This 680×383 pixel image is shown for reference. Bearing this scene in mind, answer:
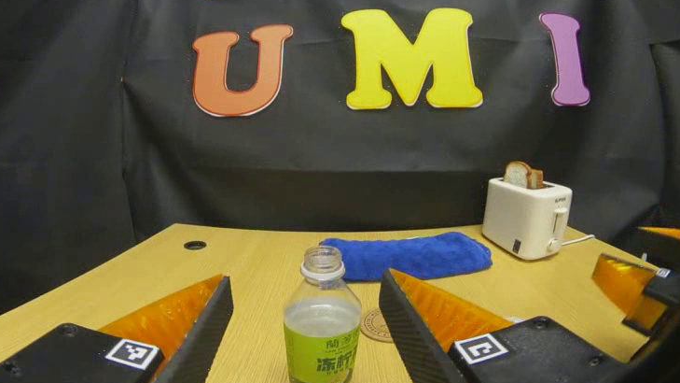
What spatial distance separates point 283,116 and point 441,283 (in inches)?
20.88

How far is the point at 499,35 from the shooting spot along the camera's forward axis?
590mm

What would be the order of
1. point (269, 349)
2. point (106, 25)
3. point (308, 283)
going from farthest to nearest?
point (106, 25) > point (269, 349) > point (308, 283)

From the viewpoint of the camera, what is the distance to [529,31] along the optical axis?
58.2cm

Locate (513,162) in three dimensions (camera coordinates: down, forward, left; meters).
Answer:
(-0.064, 0.616, -0.412)

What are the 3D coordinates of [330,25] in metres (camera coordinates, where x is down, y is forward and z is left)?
(-0.452, 0.619, 0.011)

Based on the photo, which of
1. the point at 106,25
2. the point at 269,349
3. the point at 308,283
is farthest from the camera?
the point at 106,25

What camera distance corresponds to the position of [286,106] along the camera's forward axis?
66.8 centimetres

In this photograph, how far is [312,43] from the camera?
2.087 feet

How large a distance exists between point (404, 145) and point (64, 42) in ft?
3.078

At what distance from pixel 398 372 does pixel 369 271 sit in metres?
0.245

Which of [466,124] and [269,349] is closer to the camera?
[269,349]

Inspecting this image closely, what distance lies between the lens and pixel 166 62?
2.153ft

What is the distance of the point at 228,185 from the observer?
2.356 feet

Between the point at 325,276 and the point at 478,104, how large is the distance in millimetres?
635

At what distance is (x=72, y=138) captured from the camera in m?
0.515

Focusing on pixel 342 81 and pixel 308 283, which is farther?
pixel 342 81

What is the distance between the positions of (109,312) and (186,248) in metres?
0.285

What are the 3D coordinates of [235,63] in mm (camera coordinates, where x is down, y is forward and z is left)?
(-367, 662, 263)

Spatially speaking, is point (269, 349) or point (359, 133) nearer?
point (269, 349)

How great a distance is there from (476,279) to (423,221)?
0.898 ft

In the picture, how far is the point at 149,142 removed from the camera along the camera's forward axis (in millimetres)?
709

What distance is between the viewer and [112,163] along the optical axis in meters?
0.649
